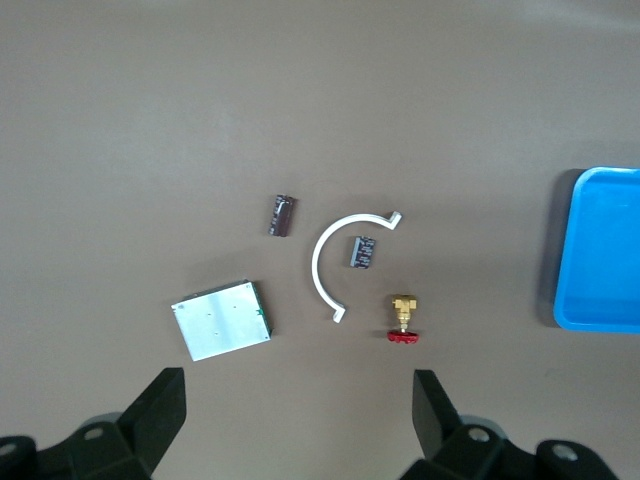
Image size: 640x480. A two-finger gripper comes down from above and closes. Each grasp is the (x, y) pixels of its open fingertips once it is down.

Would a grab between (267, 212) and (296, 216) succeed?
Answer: Yes

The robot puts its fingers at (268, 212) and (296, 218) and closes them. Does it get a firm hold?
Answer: Yes

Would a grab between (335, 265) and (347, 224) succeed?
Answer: No

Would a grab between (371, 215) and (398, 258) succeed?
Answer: No

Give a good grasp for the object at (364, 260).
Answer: [[346, 247], [376, 254]]

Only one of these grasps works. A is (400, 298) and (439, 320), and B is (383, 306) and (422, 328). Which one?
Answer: B

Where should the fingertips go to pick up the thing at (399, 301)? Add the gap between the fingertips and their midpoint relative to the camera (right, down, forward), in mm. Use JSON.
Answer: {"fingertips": [[388, 315], [412, 317]], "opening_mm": 40, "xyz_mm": [127, 119, 638]}

